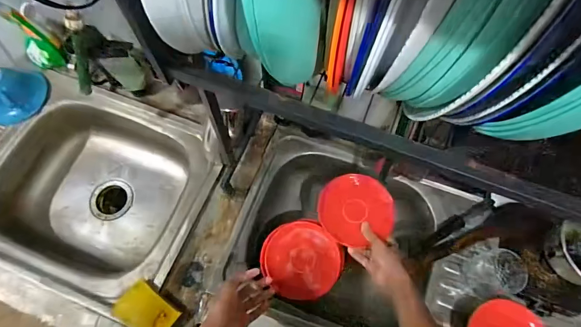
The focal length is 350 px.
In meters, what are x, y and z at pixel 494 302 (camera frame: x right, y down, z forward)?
(0.373, 0.254, 0.643)

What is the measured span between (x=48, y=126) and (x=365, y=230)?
82.0 cm

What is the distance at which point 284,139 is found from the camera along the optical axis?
0.834 metres

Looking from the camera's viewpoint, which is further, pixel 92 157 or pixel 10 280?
pixel 92 157

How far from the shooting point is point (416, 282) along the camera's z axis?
2.355 feet

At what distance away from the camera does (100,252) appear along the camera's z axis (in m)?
0.859

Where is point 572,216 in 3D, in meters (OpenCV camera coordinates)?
(0.510, 0.096, 0.635)

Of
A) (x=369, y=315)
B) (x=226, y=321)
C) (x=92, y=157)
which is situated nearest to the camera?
(x=226, y=321)

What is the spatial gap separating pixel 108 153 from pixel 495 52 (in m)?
1.013

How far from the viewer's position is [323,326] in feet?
2.258

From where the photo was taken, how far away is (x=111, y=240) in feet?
2.864

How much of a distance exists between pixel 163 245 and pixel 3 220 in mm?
425

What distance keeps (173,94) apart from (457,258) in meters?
0.773

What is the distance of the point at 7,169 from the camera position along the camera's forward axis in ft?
2.760

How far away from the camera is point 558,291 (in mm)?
687

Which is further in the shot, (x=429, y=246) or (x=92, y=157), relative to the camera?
(x=92, y=157)

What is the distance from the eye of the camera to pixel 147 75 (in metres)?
0.865

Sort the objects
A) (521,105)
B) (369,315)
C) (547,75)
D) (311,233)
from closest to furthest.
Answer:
1. (547,75)
2. (521,105)
3. (369,315)
4. (311,233)

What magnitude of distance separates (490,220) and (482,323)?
0.679 feet

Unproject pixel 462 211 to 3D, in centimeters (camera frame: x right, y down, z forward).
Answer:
(38.2, 10.6, 78.0)

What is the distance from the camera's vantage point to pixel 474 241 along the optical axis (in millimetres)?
748

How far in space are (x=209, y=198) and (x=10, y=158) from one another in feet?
1.655
